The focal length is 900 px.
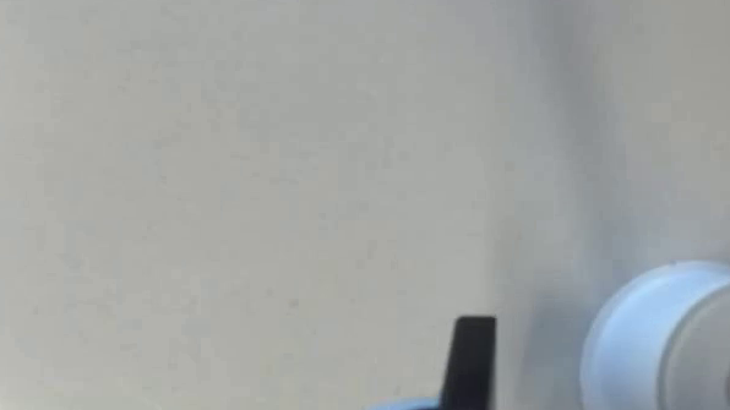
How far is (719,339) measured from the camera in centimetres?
13.5

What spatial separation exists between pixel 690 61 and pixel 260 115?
0.093m

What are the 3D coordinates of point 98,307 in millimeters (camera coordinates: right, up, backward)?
(-53, -21, -195)

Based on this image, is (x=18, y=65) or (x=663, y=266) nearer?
(x=663, y=266)

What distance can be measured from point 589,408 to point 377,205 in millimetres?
61

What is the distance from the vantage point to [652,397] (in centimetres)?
13.6

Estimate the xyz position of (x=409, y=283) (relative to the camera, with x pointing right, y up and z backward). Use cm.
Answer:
(1.0, -1.6, -18.8)

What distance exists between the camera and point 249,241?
0.634 feet

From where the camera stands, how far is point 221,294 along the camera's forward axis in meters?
0.192

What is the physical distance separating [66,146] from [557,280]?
10.6cm

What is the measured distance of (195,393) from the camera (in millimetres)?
190

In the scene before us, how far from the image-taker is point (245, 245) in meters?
0.193

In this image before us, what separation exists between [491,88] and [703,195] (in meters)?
0.051

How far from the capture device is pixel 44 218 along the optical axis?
7.83 inches

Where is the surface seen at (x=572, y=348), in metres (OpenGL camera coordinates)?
(0.043, -0.030, -0.182)

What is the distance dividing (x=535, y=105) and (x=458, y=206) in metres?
0.027

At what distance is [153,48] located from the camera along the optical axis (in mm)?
202

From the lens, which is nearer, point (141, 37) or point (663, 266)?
point (663, 266)

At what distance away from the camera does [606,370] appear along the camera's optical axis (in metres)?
0.164
